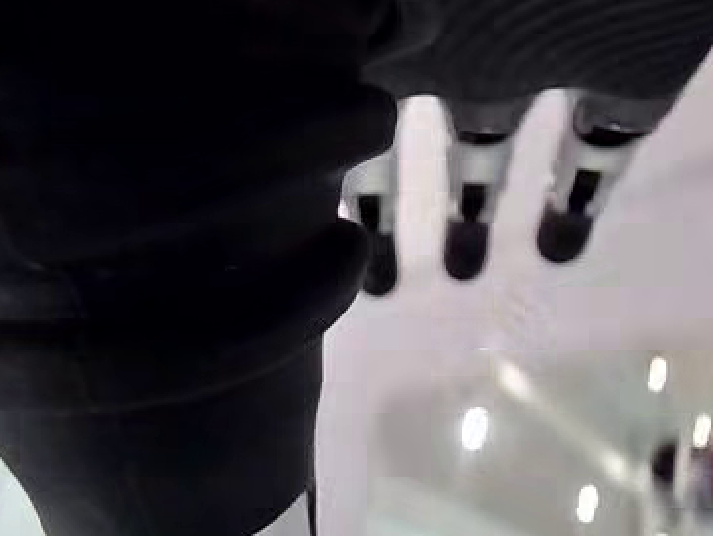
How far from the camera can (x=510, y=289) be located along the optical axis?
0.81 meters

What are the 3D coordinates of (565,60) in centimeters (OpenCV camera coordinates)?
(2.4, -2.3, 6.9)

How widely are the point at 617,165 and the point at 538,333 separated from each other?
0.64 metres

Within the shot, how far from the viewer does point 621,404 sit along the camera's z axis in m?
0.61

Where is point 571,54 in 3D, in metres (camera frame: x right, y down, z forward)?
(0.024, -0.024, 0.068)

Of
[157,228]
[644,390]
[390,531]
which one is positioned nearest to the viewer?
[157,228]

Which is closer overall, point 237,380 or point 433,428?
point 237,380

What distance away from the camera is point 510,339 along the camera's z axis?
76.8cm

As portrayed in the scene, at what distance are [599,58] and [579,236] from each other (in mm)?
121

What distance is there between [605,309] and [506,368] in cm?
14.4

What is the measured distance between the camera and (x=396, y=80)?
2.72 inches

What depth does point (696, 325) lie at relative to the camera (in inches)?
23.43

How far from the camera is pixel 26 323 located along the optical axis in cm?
5.5

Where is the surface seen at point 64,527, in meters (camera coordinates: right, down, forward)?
(-0.032, 0.029, 0.067)

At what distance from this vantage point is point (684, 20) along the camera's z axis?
66 millimetres

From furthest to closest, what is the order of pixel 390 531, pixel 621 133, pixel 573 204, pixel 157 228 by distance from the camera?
pixel 390 531 → pixel 573 204 → pixel 621 133 → pixel 157 228

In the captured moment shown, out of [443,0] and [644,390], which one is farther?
[644,390]

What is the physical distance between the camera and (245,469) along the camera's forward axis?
0.06 meters

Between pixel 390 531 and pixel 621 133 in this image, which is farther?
pixel 390 531

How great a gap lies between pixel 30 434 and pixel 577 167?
109 mm

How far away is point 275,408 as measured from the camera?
0.205ft
